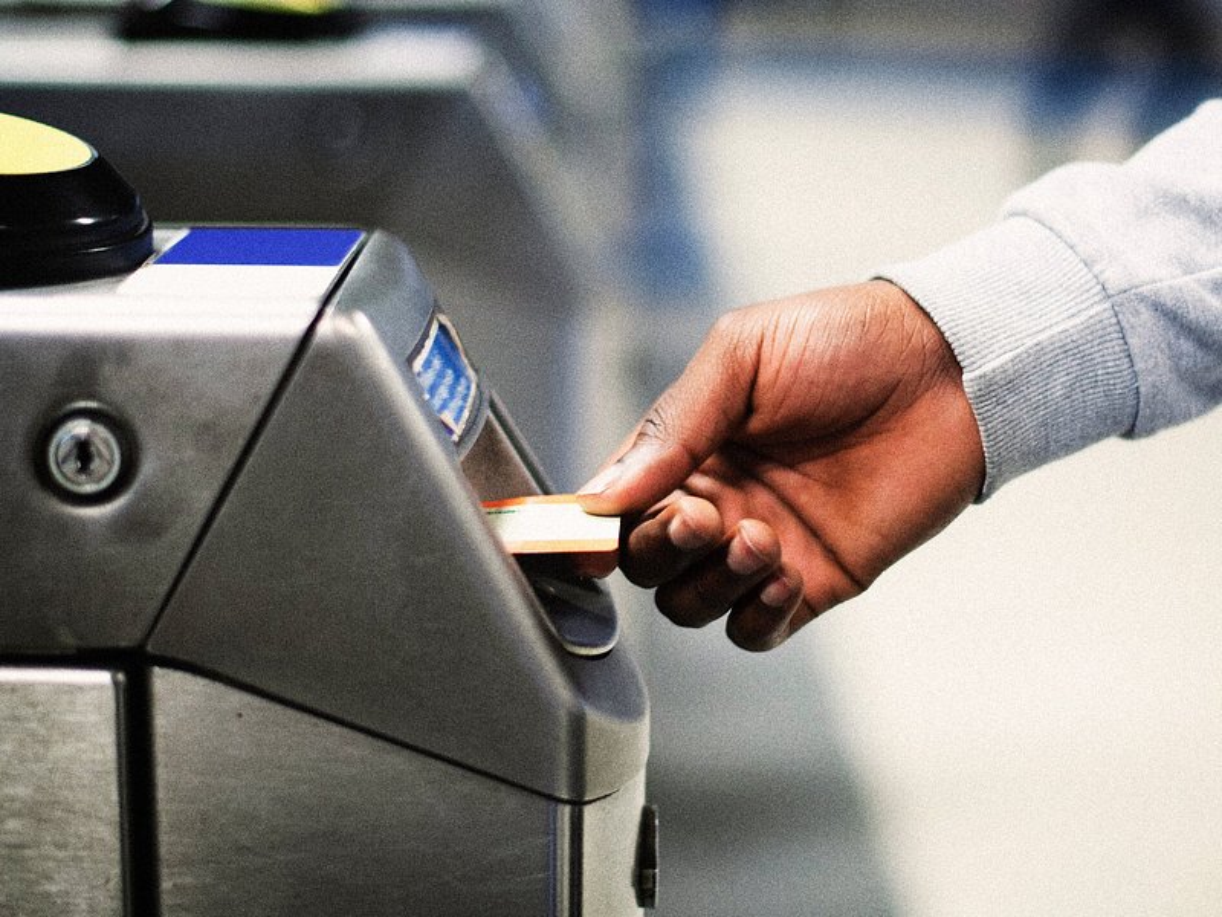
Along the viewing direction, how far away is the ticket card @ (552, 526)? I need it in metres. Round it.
Maybe 0.65 m.
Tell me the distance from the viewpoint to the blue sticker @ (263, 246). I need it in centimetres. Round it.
It's 65 cm away.
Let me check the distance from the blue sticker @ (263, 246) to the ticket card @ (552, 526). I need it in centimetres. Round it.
I get 12 cm.
